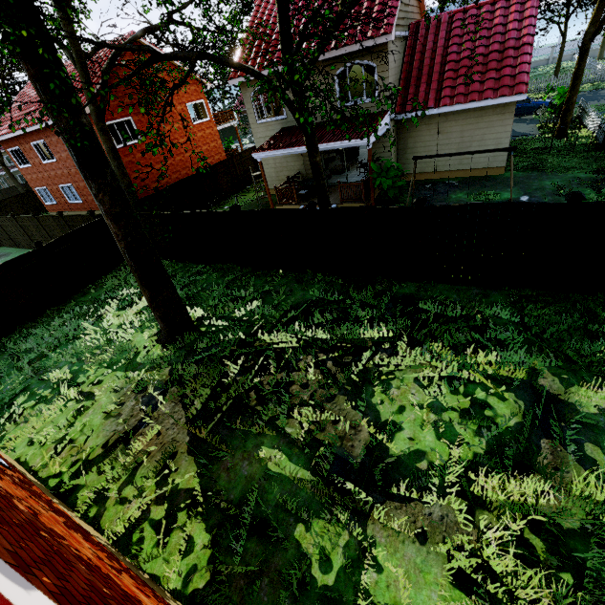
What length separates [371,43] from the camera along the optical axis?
41.4ft

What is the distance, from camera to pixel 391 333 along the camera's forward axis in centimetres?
771

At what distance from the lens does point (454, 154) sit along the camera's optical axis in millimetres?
10409

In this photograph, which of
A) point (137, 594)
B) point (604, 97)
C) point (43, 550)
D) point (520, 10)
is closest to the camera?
point (43, 550)

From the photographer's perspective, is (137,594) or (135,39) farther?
(135,39)

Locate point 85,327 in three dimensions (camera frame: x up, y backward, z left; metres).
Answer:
(-0.86, -10.67, 7.55)

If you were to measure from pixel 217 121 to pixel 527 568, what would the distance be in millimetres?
30698

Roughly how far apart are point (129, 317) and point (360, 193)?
1183 cm

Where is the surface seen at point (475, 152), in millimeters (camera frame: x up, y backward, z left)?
(4980, -10112, -5747)

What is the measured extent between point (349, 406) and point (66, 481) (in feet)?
19.7

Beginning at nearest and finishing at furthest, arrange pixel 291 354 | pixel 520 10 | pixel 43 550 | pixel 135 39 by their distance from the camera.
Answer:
1. pixel 43 550
2. pixel 291 354
3. pixel 520 10
4. pixel 135 39

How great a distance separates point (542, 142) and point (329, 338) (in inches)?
684

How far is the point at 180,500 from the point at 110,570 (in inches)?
96.8

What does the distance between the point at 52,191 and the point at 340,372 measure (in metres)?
29.4

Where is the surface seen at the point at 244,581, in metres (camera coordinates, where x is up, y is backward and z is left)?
(-4.01, -4.42, 0.84)

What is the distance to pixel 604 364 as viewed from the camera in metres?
5.79

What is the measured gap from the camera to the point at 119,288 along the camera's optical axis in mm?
12741

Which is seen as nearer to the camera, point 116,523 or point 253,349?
point 116,523

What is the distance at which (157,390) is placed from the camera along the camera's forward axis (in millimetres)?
7847

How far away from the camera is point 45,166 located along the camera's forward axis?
75.3ft

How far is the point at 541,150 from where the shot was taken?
52.6ft

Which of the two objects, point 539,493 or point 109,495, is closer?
point 539,493

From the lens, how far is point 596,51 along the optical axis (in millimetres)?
40874
